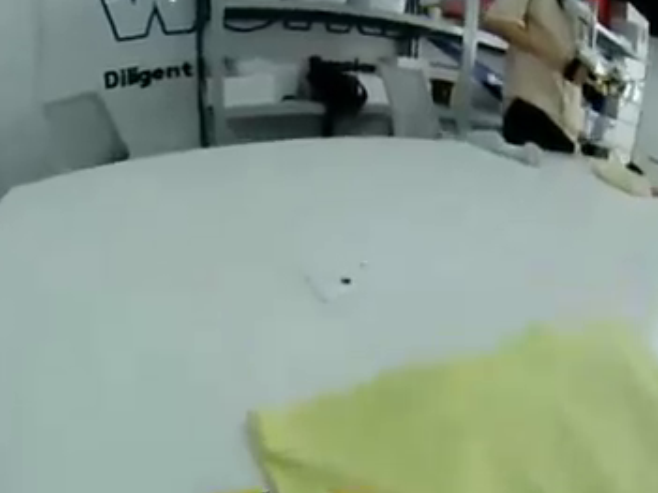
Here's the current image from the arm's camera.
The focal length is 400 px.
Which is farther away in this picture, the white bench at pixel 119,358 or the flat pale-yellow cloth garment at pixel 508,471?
the white bench

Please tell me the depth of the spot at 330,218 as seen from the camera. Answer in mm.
484 mm

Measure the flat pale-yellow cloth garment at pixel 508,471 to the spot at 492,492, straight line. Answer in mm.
19 mm

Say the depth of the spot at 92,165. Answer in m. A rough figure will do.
1.45 m

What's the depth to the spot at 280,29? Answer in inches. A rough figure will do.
91 in

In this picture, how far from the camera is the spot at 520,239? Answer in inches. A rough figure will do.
19 in

